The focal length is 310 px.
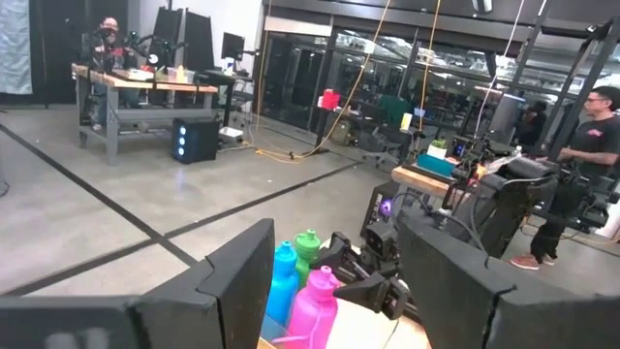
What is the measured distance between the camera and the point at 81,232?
215.5 centimetres

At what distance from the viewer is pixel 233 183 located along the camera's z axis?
3.52m

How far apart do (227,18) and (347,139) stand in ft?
9.26

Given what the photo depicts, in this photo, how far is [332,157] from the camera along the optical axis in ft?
17.75

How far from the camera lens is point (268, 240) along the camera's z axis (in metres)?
0.09

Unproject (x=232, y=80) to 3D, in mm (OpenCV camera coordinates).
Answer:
(-1159, -1401, 4536)

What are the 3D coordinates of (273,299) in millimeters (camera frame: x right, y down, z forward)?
(-67, 213, 548)

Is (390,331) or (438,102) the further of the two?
(438,102)

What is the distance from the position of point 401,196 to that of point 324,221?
1.17 m

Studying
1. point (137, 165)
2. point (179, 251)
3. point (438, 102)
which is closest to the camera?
point (179, 251)

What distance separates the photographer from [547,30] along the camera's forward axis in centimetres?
398.6

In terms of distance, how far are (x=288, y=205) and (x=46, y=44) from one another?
3844mm

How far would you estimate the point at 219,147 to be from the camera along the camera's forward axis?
4.51 meters

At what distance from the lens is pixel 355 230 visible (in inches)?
121.82

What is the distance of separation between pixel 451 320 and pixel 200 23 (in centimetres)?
466.3

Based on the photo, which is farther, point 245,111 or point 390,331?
point 245,111

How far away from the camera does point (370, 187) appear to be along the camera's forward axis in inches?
173.98
